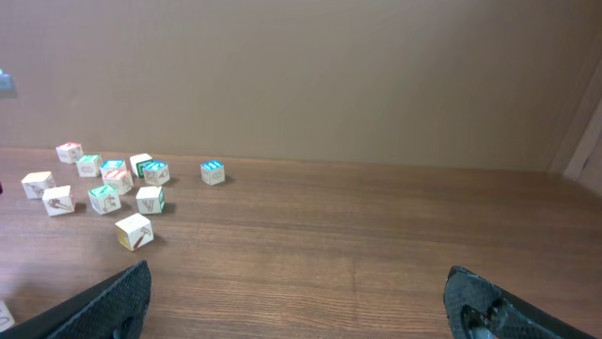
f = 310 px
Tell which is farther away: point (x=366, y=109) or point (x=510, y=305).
point (x=366, y=109)
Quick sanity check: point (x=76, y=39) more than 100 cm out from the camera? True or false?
false
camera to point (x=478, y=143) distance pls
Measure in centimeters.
62.3 cm
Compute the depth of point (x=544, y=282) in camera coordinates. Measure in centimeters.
35.6 cm
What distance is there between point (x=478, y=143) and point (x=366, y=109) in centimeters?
24.6 cm
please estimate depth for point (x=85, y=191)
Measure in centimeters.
49.2 cm
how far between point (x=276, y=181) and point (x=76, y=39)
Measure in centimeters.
44.9 cm
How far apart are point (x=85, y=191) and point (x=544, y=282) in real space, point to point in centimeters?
65.8 cm
